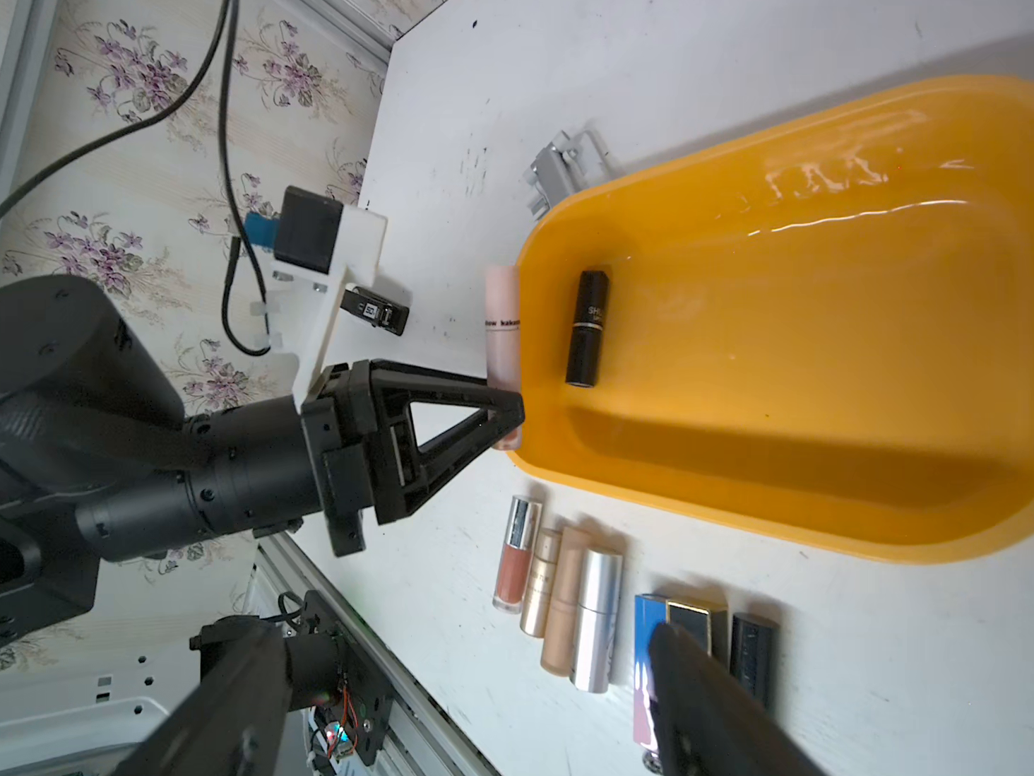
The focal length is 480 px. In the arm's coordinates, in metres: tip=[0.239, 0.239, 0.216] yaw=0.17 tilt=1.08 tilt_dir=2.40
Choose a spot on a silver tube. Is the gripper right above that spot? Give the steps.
Silver tube: at (595, 620)
Where the gripper would land: (793, 595)
Error right in the picture ≈ -0.100 m
Error up in the picture ≈ -0.019 m
Picture right, in the arm's axes = (cos(yaw), sin(yaw)) = (cos(0.17), sin(0.17)) = (0.986, 0.169)
Picture up, in the arm's axes = (-sin(yaw), cos(yaw)) = (-0.169, 0.986)
Move = error right × picture right + error up × picture up = -0.100 × (0.986, 0.169) + (-0.019) × (-0.169, 0.986) = (-0.095, -0.036) m
Goal = tip + move = (0.239, 0.239) + (-0.095, -0.036) = (0.144, 0.203) m
Length of the move = √((-0.095)² + (-0.036)²) = 0.102 m
Lined up (within 0.02 m)? 0.102 ≥ 0.02, so no
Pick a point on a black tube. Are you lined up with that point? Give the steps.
Black tube: at (753, 651)
Where the gripper would land: (793, 595)
Error right in the picture ≈ -0.015 m
Error up in the picture ≈ -0.023 m
Picture right, in the arm's axes = (cos(yaw), sin(yaw)) = (cos(0.17), sin(0.17)) = (0.986, 0.169)
Picture up, in the arm's axes = (-sin(yaw), cos(yaw)) = (-0.169, 0.986)
Move = error right × picture right + error up × picture up = -0.015 × (0.986, 0.169) + (-0.023) × (-0.169, 0.986) = (-0.011, -0.025) m
Goal = tip + move = (0.239, 0.239) + (-0.011, -0.025) = (0.228, 0.214) m
Length of the move = √((-0.011)² + (-0.025)²) = 0.027 m
Lined up (within 0.02 m)? 0.027 ≥ 0.02, so no
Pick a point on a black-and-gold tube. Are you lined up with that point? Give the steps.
Black-and-gold tube: at (694, 613)
Where the gripper would land: (793, 595)
Error right in the picture ≈ -0.039 m
Error up in the picture ≈ -0.010 m
Picture right, in the arm's axes = (cos(yaw), sin(yaw)) = (cos(0.17), sin(0.17)) = (0.986, 0.169)
Picture up, in the arm's axes = (-sin(yaw), cos(yaw)) = (-0.169, 0.986)
Move = error right × picture right + error up × picture up = -0.039 × (0.986, 0.169) + (-0.010) × (-0.169, 0.986) = (-0.037, -0.016) m
Goal = tip + move = (0.239, 0.239) + (-0.037, -0.016) = (0.202, 0.223) m
Length of the move = √((-0.037)² + (-0.016)²) = 0.040 m
Lined up (within 0.02 m)? 0.040 ≥ 0.02, so no
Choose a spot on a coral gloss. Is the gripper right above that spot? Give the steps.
Coral gloss: at (515, 554)
Where the gripper would land: (793, 595)
Error right in the picture ≈ -0.162 m
Error up in the picture ≈ 0.015 m
Picture right, in the arm's axes = (cos(yaw), sin(yaw)) = (cos(0.17), sin(0.17)) = (0.986, 0.169)
Picture up, in the arm's axes = (-sin(yaw), cos(yaw)) = (-0.169, 0.986)
Move = error right × picture right + error up × picture up = -0.162 × (0.986, 0.169) + 0.015 × (-0.169, 0.986) = (-0.162, -0.013) m
Goal = tip + move = (0.239, 0.239) + (-0.162, -0.013) = (0.077, 0.226) m
Length of the move = √((-0.162)² + (-0.013)²) = 0.163 m
Lined up (within 0.02 m)? 0.163 ≥ 0.02, so no
